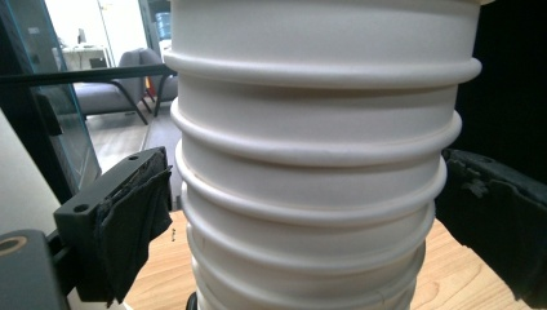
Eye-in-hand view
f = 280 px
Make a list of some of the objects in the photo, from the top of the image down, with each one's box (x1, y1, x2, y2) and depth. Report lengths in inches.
white desk: [62, 45, 112, 71]; 157.5 in
gray armchair: [74, 50, 151, 124]; 113.7 in

